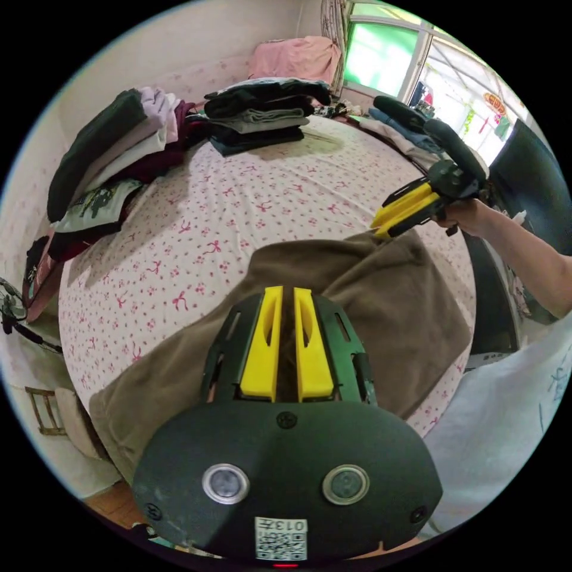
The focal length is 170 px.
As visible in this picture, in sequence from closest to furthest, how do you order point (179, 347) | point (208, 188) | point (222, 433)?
point (222, 433) → point (179, 347) → point (208, 188)

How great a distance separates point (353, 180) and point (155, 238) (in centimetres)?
44.4

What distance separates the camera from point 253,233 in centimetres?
25.5

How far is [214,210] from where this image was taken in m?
0.27

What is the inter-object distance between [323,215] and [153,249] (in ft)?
1.03

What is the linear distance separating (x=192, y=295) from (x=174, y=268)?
62 mm

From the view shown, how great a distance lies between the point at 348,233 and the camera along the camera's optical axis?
0.27m

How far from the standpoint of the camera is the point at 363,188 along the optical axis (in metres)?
0.32

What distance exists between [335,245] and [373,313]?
0.344ft

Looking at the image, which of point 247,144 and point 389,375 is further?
point 247,144

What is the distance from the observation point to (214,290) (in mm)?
220

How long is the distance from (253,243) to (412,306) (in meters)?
0.26

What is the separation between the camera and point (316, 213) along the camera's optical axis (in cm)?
27.9

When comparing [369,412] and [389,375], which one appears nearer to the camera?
[369,412]

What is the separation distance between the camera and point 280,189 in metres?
0.30

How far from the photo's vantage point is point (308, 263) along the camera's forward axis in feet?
0.73

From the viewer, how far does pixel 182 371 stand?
160 millimetres

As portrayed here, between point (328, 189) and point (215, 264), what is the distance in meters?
0.27

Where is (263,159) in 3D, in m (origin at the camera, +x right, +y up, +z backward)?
(-0.060, 0.322, -0.336)

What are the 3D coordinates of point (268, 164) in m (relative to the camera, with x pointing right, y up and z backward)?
(-0.046, 0.297, -0.328)

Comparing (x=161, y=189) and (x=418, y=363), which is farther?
(x=161, y=189)

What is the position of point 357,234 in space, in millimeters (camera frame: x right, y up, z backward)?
(111, 90, -246)

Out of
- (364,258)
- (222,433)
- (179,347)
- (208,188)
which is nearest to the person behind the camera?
(222,433)
